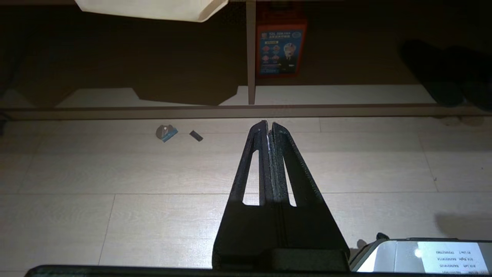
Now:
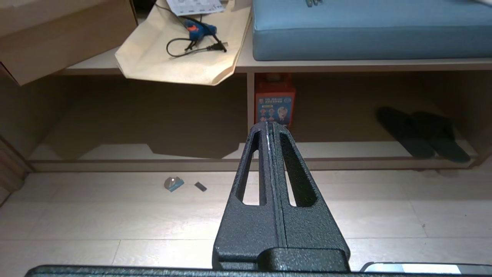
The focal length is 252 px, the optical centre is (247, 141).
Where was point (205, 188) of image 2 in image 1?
[201, 138]
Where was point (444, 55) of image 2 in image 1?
out of view
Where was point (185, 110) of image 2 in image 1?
[173, 45]
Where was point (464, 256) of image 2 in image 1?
[473, 210]
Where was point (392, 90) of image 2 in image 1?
[423, 17]
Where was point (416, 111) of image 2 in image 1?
[450, 45]
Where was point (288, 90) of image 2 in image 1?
[297, 21]
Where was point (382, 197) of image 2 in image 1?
[394, 149]
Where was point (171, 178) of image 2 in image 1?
[163, 127]
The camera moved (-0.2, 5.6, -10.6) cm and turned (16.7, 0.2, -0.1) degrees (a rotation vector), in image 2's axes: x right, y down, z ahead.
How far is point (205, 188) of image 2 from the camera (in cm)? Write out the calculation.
Match in image 1: (201, 138)
Lens distortion: small
Corrected for the turn = (201, 138) rotated by (-16.7, -0.2, 0.1) degrees = (198, 213)
Disparity in y = 213 - 188 = 25 px
Pixels from centre = 213 - 141 = 72 px
Depth = (focal length * move down - pixels from centre * move ahead) / disparity = (252 * 5.6 - 72 * (-10.6)) / 25 = (1411.2 - (-763.2)) / 25 = 2174.4 / 25 = 87.0 cm
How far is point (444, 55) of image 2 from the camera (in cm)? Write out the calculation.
Match in image 1: out of view, so can't triangulate
Depth by eye ~ 62.3 cm
